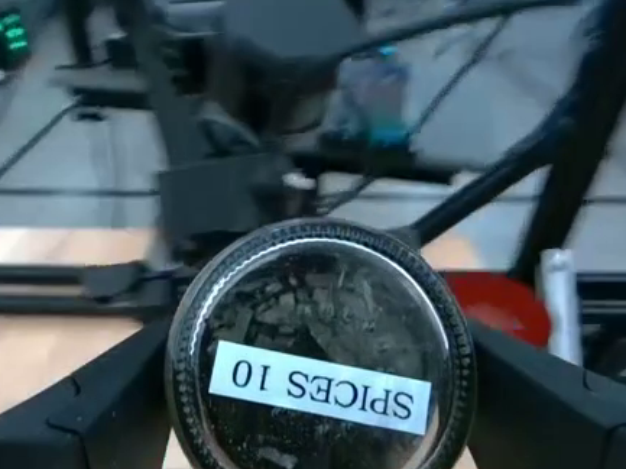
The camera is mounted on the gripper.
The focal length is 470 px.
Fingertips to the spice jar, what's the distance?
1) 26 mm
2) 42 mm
1
